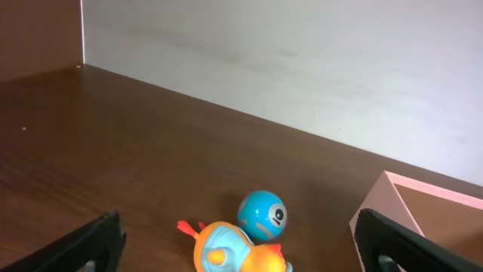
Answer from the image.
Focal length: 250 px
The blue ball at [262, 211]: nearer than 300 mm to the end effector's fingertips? yes
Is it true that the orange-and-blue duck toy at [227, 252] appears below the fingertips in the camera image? Yes.
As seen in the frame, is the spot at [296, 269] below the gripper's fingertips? Yes.
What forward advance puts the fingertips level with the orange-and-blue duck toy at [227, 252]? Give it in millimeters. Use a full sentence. In the pointing direction, the distance still to close between the jaws and the orange-and-blue duck toy at [227, 252] is 81 mm.
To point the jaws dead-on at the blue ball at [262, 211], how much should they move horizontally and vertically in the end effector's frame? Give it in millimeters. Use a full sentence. To line the gripper up with the blue ball at [262, 211] in its own frame, it should move 22 mm right and 122 mm down.
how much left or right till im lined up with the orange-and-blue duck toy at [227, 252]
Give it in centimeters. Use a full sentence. To line the gripper up with the orange-and-blue duck toy at [227, 252], it needs to move 1.3 cm left.
